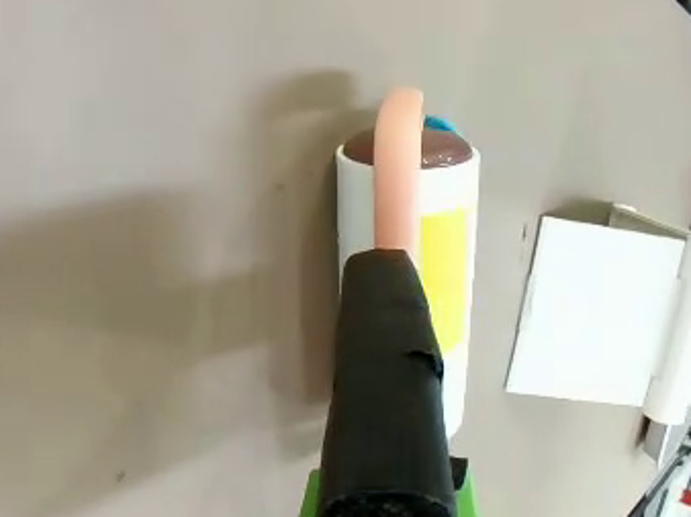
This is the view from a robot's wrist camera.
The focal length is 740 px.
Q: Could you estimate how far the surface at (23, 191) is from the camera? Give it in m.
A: 0.158
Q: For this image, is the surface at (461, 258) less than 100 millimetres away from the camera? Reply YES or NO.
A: NO
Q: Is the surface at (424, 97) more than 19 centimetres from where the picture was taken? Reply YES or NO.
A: YES
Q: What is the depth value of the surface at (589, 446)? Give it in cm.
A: 61.2
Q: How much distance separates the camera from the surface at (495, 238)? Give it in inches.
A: 13.8
